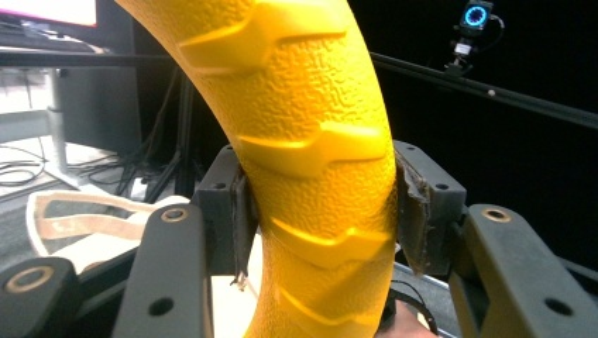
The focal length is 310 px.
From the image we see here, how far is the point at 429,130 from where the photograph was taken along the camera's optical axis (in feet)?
3.700

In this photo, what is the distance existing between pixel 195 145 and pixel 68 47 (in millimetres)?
712

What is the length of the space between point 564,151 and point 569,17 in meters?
0.413

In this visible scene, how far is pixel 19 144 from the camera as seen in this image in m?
1.893

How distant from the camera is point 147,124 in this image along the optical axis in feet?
5.705

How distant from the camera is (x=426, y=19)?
103.0cm

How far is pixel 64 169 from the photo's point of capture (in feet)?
5.764

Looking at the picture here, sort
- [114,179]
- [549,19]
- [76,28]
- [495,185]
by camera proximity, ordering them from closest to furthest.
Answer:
[549,19]
[495,185]
[76,28]
[114,179]

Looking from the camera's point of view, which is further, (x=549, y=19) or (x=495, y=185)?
(x=495, y=185)

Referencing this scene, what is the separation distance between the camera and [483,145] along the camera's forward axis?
3.547 ft

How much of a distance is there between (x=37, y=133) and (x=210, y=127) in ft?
2.986

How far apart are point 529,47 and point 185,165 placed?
1555mm

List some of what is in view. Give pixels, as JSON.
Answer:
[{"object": "ring", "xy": [310, 162]}]

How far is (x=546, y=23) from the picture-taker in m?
0.930

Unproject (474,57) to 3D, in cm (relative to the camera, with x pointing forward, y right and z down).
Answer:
(102.4, 59.8, -37.7)

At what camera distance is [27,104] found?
162.7 centimetres

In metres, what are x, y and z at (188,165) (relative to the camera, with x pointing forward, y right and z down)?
(1.659, -0.594, -0.016)
